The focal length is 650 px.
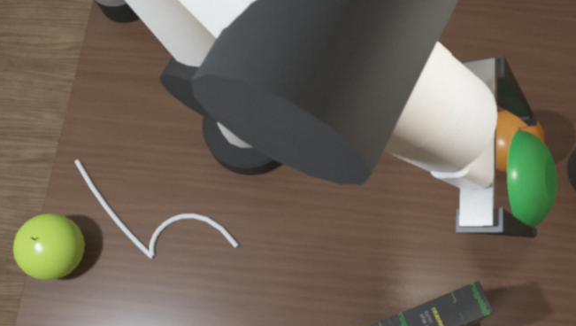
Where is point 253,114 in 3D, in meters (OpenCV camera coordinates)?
(-0.014, -0.020, 0.275)

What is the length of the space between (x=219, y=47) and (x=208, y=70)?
0.041ft

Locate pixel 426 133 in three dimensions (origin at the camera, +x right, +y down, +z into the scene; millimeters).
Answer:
(69, -15, 325)

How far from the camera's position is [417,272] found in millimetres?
737

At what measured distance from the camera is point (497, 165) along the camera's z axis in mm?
731

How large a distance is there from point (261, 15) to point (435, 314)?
459 mm

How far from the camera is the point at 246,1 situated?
26.6 centimetres

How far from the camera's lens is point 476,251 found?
2.420ft

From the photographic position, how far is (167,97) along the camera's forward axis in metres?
0.85

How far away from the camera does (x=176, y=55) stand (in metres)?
0.59

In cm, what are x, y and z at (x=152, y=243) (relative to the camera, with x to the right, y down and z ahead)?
(-15.9, 9.5, 77.8)

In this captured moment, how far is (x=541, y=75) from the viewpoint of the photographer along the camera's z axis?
0.80 m

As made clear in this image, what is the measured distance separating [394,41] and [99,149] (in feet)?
2.10

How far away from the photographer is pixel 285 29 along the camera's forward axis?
0.25 metres

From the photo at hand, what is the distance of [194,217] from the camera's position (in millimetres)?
784
